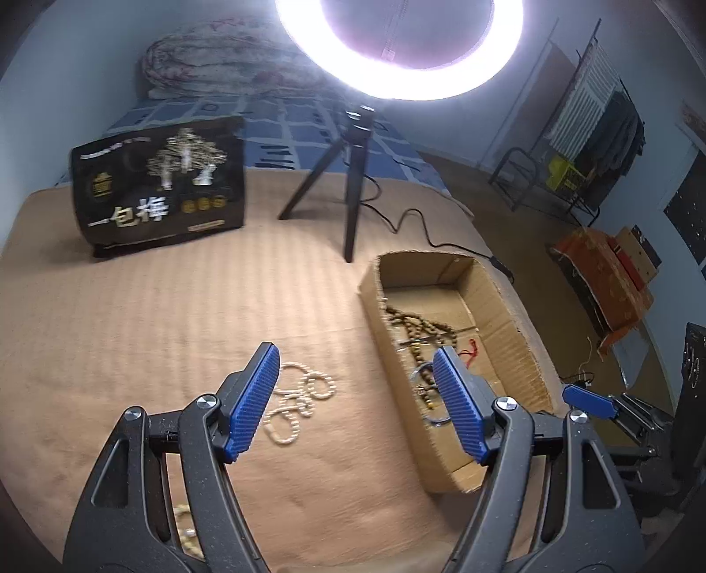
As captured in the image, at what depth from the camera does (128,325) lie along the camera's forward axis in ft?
0.711

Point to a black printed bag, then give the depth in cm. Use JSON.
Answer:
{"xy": [161, 201], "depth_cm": 25.7}

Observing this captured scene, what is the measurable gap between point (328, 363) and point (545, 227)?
6.881 ft

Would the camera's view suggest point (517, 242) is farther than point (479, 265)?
Yes

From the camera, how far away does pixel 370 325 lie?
307 millimetres

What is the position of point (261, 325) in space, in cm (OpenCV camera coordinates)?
(-9.8, 5.1, 27.6)

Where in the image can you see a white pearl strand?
(294, 403)

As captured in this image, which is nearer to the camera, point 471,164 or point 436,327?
point 436,327

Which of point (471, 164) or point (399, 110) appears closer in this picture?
point (399, 110)

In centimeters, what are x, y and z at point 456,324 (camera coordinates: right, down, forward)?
(13.9, 6.4, 34.3)

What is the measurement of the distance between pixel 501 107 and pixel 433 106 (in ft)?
1.897

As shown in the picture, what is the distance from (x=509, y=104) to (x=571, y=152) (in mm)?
592

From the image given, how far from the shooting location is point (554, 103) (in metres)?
1.402

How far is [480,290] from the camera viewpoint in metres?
0.349

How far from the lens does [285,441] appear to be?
0.205 m

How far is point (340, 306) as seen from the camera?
0.321 m

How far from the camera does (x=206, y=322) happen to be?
0.256 meters

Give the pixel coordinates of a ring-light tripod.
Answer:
(353, 176)

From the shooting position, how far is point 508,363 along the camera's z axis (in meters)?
0.299

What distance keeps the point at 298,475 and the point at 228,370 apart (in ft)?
0.395
